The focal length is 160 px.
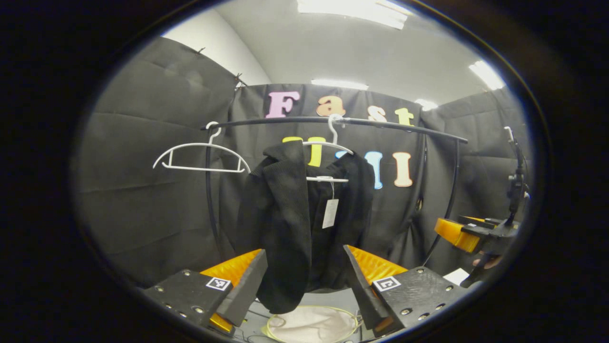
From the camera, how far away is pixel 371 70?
5.879 ft

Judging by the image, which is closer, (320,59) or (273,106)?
(273,106)

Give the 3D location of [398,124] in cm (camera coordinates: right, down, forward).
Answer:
(27.7, -16.5, 36.2)

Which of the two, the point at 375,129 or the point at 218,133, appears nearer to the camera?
the point at 218,133

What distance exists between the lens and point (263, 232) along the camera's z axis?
0.290 metres

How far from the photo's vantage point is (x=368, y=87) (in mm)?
2313

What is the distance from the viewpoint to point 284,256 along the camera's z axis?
289mm

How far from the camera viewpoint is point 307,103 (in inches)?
46.68

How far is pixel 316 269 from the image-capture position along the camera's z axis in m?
0.513

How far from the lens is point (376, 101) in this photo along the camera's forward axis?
103.1 cm

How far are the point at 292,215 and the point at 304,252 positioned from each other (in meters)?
0.101

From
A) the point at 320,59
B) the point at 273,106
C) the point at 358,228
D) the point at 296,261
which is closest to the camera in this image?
the point at 296,261

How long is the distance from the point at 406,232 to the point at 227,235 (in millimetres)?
1438

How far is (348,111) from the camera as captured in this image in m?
1.126

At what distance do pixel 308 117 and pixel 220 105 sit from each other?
3.638ft

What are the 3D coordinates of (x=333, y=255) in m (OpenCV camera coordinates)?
(0.107, 0.328, 0.466)

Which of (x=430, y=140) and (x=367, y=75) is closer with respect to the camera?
(x=430, y=140)

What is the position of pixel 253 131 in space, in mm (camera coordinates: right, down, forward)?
(-416, -401, 1175)

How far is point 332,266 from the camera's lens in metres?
0.469

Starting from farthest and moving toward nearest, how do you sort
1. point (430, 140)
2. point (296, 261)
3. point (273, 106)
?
point (273, 106) → point (430, 140) → point (296, 261)

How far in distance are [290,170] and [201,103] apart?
114.7cm

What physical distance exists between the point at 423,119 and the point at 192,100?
5.807 feet

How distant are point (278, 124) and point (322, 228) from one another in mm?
1013
